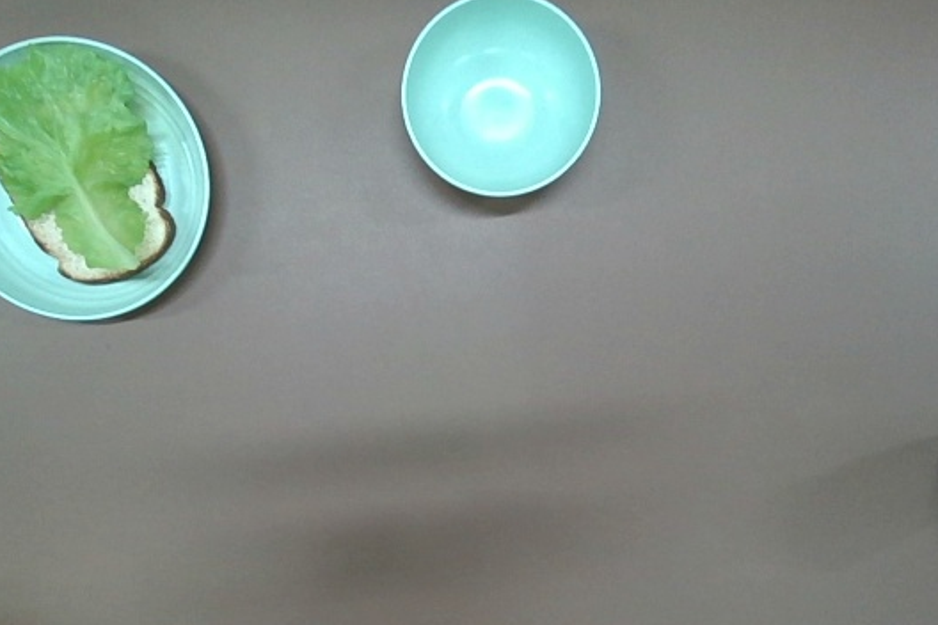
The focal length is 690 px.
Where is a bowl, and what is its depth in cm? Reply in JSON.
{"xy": [501, 71], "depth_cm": 49.8}
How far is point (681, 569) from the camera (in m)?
0.568
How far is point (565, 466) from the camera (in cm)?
55.4
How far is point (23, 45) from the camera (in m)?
0.480
